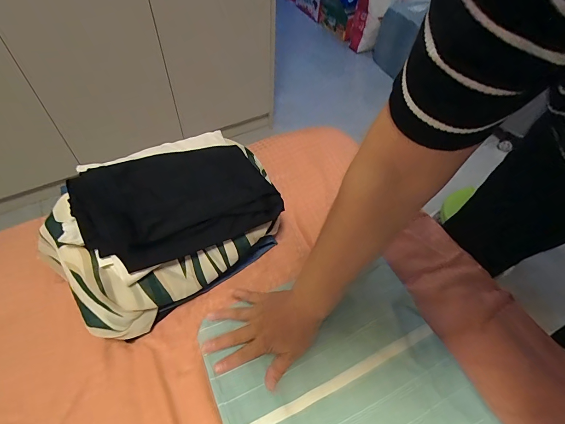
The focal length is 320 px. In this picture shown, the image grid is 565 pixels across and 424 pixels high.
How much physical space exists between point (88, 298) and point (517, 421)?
21.94 inches

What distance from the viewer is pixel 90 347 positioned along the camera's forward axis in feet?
1.448

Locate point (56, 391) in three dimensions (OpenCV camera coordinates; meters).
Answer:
(-0.299, 0.236, 0.404)

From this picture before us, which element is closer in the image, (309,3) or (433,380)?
(433,380)

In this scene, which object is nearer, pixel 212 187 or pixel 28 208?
pixel 212 187

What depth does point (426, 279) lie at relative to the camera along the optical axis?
1.746 feet

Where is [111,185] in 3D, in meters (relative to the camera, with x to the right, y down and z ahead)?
(-0.226, -0.034, 0.408)

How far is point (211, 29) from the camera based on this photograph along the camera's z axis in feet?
2.801

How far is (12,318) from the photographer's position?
0.463m

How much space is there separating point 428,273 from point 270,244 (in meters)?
0.259

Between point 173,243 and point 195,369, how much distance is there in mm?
179

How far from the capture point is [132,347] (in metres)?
0.446

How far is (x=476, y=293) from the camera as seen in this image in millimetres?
525

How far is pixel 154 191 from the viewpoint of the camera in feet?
1.400

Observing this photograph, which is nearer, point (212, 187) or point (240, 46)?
point (212, 187)

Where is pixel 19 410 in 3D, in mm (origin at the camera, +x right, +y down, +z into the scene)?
(-337, 254, 388)

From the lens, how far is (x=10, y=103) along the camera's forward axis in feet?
3.348

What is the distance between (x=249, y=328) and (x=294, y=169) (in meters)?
0.337

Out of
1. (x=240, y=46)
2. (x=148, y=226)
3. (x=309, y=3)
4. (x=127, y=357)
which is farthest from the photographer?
(x=309, y=3)

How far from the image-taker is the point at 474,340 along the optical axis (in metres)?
0.474

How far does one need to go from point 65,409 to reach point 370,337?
40.5 cm

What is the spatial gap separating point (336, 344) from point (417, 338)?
4.18 inches

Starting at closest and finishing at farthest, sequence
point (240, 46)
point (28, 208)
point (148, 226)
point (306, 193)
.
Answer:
point (148, 226), point (306, 193), point (240, 46), point (28, 208)
